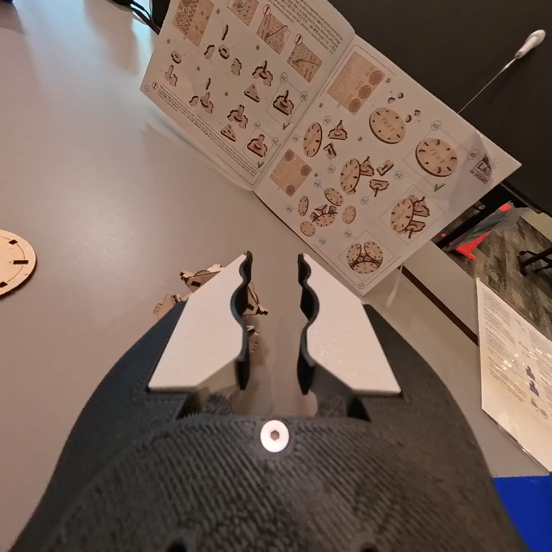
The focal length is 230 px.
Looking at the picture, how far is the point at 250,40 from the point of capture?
0.23 meters

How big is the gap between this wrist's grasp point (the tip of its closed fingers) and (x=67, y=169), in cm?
18.9

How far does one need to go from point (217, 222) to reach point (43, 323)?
5.75 inches

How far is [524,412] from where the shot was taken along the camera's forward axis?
263 millimetres

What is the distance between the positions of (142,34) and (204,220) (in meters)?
0.45

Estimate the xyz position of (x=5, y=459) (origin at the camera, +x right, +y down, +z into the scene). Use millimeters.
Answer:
(-114, 78, 98)

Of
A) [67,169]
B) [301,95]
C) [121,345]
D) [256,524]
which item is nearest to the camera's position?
[256,524]

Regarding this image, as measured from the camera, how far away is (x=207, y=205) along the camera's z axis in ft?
0.78

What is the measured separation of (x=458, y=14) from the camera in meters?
0.20

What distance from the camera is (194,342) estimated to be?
7.6 cm

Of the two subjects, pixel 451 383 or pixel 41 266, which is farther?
pixel 451 383

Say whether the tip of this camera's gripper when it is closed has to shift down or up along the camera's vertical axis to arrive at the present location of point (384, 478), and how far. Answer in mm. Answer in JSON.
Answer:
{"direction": "down", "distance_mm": 53}

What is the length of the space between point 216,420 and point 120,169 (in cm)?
24.6

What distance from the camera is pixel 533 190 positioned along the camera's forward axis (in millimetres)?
202

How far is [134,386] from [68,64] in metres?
0.40

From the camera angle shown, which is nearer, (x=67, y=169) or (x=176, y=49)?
(x=67, y=169)

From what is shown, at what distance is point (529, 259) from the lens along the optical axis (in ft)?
9.69

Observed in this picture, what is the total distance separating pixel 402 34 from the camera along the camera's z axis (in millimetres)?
210

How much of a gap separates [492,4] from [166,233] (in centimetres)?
32.6

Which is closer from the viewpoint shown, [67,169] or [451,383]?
[67,169]

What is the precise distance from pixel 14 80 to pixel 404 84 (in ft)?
1.19

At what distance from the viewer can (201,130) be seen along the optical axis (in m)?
0.27

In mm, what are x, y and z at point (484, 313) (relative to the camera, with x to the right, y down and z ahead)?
(324, 58, 359)

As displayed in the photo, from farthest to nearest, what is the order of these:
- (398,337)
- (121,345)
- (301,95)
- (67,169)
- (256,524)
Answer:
(301,95) > (67,169) > (121,345) > (398,337) > (256,524)

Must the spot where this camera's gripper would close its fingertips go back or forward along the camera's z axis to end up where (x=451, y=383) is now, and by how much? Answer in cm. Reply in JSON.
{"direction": "forward", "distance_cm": 9.0}

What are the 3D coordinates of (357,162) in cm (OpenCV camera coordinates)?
(8.1, -11.4, 23.2)

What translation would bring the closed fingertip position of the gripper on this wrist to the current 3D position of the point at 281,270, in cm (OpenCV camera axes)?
(0.6, 0.9, 7.8)
